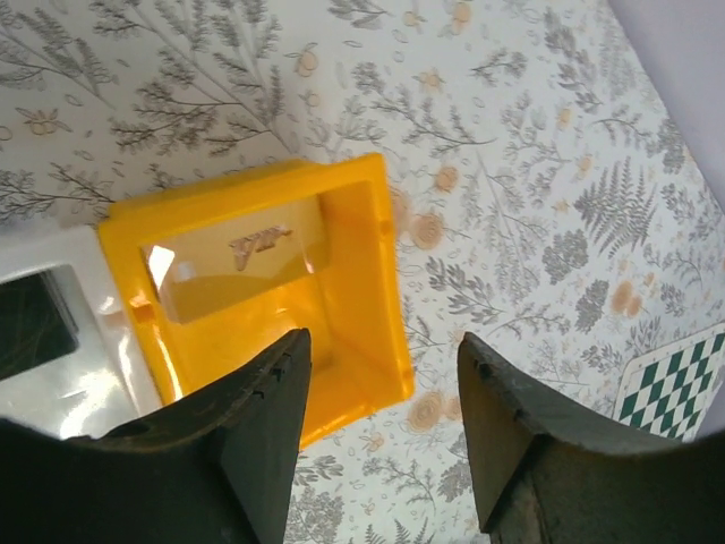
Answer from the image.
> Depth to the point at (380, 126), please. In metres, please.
0.304 metres
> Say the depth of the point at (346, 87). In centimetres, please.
28.4 centimetres
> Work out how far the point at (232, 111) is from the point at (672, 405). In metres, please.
0.789 metres
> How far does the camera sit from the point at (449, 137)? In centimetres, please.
33.5 centimetres
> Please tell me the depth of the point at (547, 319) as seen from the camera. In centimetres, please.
47.0 centimetres
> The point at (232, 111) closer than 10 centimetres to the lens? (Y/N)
N
